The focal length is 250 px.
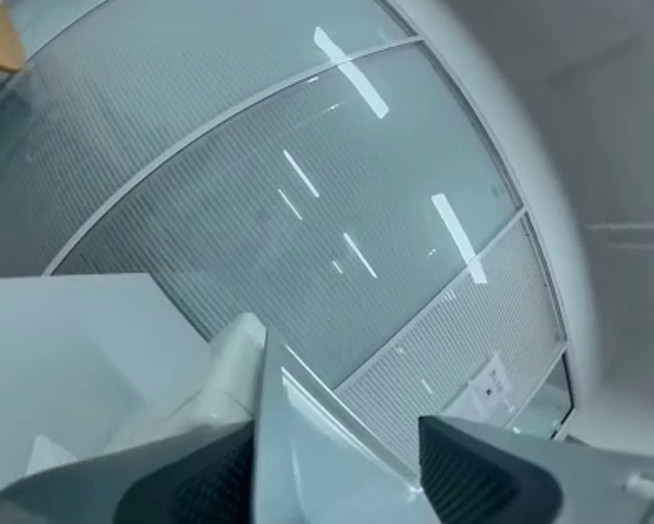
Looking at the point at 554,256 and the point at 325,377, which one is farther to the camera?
the point at 554,256

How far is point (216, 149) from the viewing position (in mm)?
844

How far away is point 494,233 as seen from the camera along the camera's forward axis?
3.725 ft

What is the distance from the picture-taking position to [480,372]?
3.597 feet

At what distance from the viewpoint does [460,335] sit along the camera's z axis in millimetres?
1064

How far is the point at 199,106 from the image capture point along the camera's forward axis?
0.83 m

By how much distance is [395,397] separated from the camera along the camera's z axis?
0.97 m

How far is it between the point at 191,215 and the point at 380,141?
778mm

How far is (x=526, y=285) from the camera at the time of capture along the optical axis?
119.4 cm

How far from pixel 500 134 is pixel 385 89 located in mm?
723

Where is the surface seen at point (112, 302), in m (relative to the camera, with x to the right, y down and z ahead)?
(-0.491, 0.079, 0.479)

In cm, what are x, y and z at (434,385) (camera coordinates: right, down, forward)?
(49.7, 57.0, 102.4)

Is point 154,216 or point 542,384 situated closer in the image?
point 154,216

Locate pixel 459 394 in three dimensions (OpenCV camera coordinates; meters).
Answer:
(0.664, 0.655, 1.063)

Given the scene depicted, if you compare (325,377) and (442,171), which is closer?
(325,377)

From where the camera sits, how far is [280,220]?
889 mm

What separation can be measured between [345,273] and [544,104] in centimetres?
188.5

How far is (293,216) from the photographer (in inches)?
35.45

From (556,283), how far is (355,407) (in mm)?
1458

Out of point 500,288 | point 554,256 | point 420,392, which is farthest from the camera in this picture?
point 554,256

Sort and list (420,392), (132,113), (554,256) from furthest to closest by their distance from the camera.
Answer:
(554,256) → (420,392) → (132,113)

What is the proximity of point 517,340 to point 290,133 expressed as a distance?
155.4cm

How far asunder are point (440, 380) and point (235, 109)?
4.707ft
